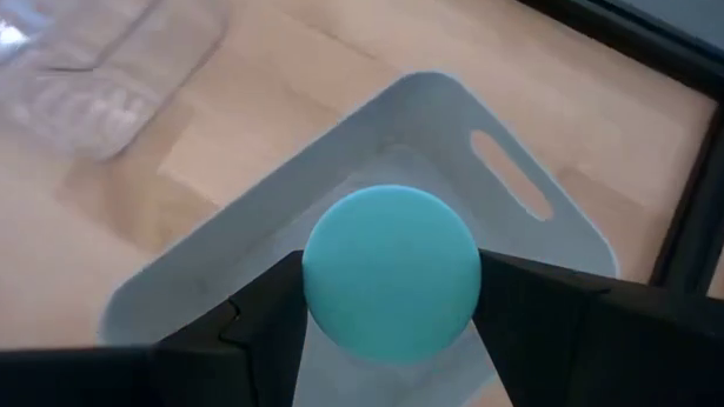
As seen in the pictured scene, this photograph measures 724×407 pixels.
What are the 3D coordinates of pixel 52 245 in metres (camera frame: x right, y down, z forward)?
(-0.192, 0.026, 0.231)

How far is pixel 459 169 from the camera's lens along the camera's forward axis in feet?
0.783

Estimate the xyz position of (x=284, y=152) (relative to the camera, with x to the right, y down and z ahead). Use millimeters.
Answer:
(-52, -34, 253)

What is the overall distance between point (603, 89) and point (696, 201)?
0.095 metres

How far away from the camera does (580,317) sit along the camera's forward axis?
0.199 feet

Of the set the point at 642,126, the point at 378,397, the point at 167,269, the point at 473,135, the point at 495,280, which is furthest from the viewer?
the point at 642,126

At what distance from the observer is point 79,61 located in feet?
0.842

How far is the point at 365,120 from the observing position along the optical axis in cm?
19.3

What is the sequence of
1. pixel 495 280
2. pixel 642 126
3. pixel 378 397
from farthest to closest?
pixel 642 126, pixel 378 397, pixel 495 280

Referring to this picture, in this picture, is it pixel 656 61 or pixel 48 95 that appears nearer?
pixel 48 95

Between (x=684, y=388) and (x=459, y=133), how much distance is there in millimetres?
184

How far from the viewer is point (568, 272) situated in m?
0.076

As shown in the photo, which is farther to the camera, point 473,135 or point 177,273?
point 473,135

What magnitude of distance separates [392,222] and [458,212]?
166mm

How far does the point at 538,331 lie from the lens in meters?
0.070

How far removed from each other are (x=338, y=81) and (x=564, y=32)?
0.173 metres

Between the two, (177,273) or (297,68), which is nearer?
(177,273)

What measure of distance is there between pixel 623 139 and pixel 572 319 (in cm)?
26.4

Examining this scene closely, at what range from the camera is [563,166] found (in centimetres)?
26.3

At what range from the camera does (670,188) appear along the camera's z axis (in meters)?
0.264

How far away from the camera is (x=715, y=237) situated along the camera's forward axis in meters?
0.242

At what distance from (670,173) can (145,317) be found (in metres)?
0.335

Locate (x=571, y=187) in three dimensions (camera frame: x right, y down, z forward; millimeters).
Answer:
(142, -11, 260)
